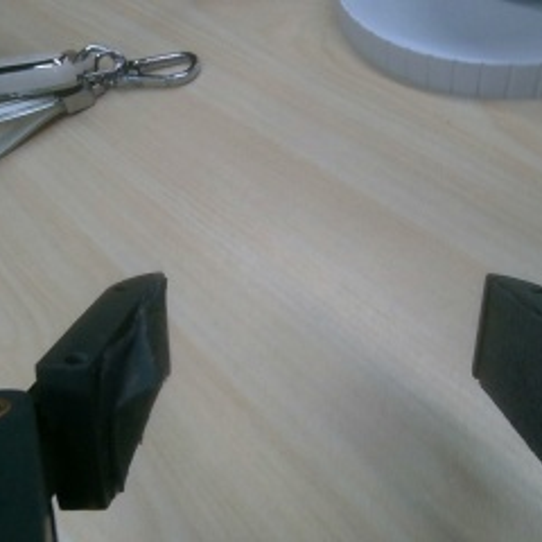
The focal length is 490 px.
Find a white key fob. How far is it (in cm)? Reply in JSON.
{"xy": [23, 75], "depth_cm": 23.0}
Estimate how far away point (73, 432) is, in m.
0.067
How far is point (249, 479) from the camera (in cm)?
14.0
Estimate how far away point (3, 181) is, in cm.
22.9
